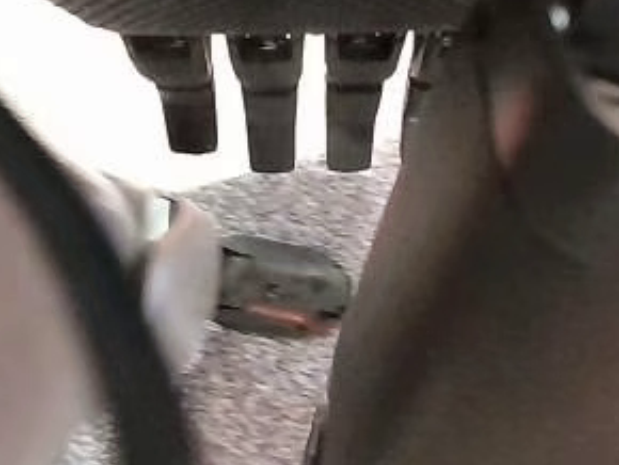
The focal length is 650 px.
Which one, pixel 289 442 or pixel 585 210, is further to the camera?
pixel 289 442

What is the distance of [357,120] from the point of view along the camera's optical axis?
15.7 centimetres

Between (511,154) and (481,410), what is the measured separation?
33mm

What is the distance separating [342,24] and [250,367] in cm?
48.6

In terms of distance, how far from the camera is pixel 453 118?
0.070 metres

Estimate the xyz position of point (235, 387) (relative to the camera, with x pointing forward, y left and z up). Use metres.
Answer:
(0.537, 0.060, -0.126)

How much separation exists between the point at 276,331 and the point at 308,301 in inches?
1.43

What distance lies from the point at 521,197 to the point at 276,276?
0.456 metres

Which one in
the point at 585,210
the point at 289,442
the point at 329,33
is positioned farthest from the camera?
the point at 289,442

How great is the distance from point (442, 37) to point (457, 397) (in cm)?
4.5

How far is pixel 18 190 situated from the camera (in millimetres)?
69

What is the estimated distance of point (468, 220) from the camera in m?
0.068

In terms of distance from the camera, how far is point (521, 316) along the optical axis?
0.068 meters

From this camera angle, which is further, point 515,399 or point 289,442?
point 289,442

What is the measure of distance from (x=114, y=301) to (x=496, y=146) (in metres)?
0.041

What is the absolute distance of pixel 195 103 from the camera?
0.153m

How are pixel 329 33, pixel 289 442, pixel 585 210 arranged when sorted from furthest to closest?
pixel 289 442
pixel 329 33
pixel 585 210

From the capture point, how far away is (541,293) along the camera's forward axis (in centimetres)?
6.5

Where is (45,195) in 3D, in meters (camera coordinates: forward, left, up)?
(0.067, 0.027, 0.004)

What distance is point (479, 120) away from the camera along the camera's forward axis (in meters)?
0.064

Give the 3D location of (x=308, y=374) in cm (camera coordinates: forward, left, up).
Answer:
(54.2, 0.1, -11.7)

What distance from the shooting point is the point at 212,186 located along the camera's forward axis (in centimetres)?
55.0

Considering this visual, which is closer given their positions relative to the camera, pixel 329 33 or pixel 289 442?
pixel 329 33
